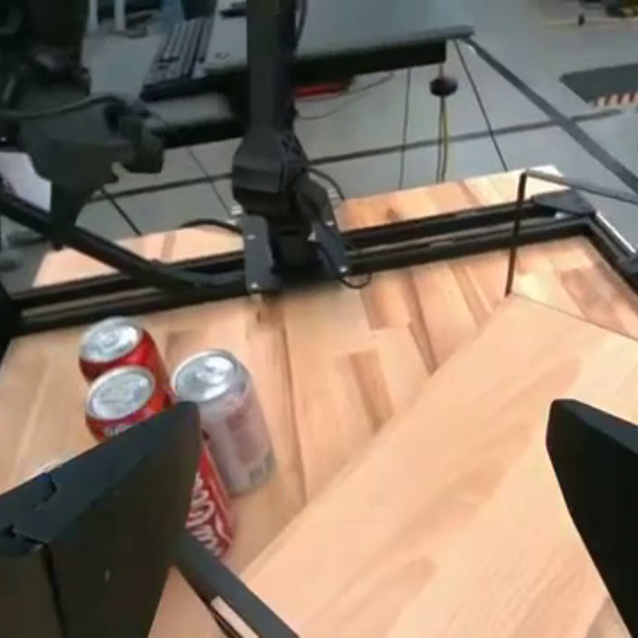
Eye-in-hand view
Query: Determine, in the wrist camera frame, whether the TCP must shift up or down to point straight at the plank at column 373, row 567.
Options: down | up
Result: down
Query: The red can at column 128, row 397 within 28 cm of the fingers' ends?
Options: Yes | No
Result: No
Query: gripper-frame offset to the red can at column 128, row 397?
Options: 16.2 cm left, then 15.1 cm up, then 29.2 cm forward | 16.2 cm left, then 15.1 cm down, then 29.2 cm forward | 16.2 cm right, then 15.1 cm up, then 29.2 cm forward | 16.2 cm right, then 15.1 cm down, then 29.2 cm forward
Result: 16.2 cm left, then 15.1 cm down, then 29.2 cm forward
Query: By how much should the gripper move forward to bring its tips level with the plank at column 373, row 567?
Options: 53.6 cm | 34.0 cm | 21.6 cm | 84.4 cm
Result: 21.6 cm
